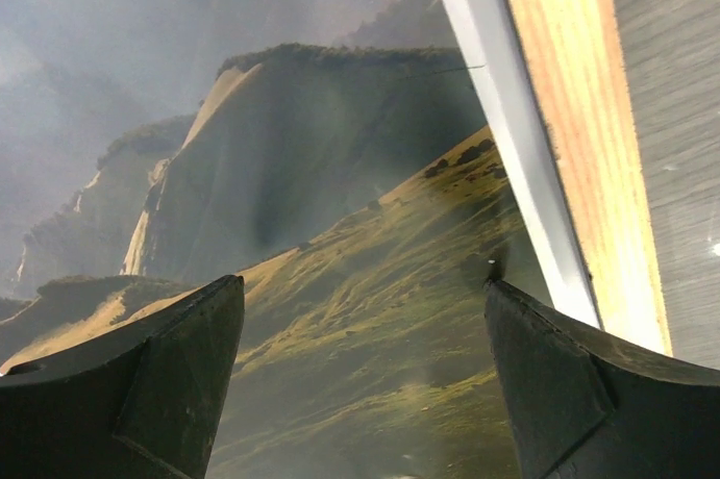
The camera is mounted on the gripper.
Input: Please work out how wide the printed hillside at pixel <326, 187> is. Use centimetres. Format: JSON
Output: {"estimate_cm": 5.7}
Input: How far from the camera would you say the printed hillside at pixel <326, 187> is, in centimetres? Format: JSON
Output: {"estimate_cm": 13.7}
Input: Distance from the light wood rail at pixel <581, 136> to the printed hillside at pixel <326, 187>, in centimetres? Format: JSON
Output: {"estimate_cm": 7.1}
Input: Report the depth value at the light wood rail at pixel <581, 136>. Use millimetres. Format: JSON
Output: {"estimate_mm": 99}
